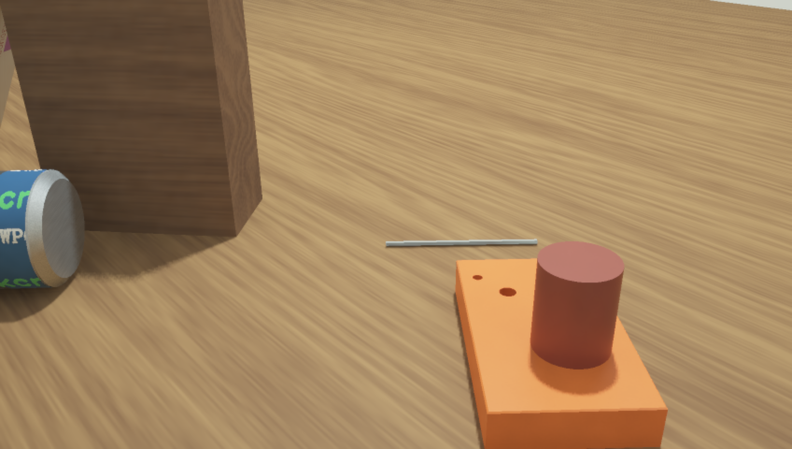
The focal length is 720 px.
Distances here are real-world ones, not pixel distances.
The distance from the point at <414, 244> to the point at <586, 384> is 14.0 centimeters.
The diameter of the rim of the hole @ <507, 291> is 0.7 centimeters.
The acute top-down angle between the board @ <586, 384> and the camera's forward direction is 1 degree.
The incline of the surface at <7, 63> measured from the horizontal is 63 degrees.
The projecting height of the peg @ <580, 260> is 3.5 centimeters.
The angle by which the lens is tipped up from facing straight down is 64 degrees.
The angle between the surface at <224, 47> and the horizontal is 90 degrees.
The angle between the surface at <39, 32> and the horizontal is 90 degrees.
